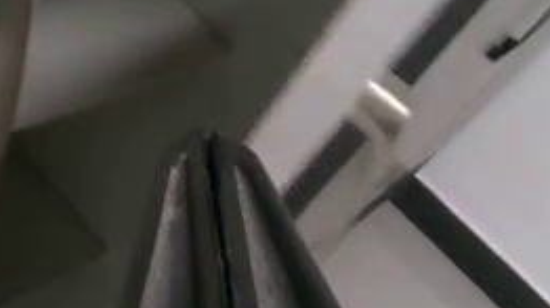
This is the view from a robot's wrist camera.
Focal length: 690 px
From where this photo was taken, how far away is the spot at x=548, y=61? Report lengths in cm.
The depth is 135 cm.
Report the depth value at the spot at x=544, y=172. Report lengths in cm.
Roughly 141 cm from the viewpoint.
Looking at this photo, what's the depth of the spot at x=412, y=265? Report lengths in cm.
Its depth is about 145 cm.
